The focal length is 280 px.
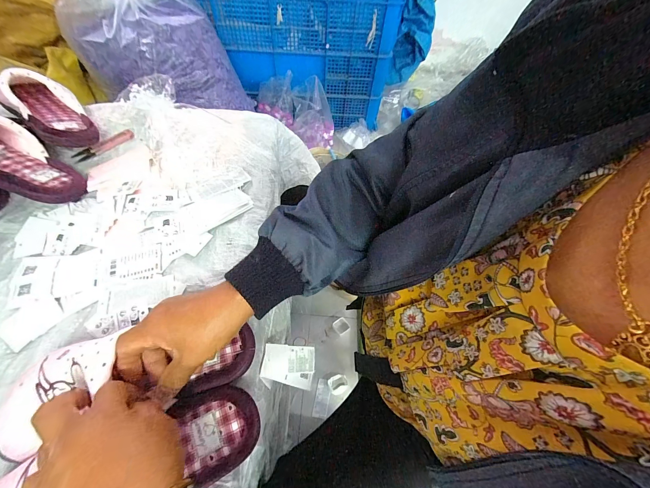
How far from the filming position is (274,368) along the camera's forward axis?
0.39 meters

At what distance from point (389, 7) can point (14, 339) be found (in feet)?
4.20

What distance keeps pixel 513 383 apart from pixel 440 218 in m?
0.11

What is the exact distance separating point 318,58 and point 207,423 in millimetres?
1195

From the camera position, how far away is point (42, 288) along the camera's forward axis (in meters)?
0.36

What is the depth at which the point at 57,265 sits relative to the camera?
0.38 metres

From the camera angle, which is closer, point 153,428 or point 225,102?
point 153,428

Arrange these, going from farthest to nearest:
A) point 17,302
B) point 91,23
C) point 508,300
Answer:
point 91,23
point 17,302
point 508,300

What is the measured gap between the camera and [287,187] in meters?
0.66

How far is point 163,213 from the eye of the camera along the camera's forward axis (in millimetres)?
412

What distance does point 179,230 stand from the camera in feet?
1.33

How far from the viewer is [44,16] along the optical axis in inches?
31.47

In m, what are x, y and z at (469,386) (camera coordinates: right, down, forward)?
(0.099, 0.097, 0.192)

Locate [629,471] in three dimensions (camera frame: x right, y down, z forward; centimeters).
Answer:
(11.7, 8.7, 10.7)

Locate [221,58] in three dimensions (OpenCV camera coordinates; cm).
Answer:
(-33.5, -59.7, 90.2)

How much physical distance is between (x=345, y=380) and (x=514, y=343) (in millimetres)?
709

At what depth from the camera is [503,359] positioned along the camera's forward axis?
6.76 inches

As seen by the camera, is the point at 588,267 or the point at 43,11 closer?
the point at 588,267

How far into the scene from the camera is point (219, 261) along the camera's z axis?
0.39 meters

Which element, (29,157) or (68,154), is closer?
(29,157)

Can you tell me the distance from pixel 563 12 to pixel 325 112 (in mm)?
1118

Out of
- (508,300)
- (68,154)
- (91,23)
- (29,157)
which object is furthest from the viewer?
(91,23)

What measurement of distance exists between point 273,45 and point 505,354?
1198 millimetres
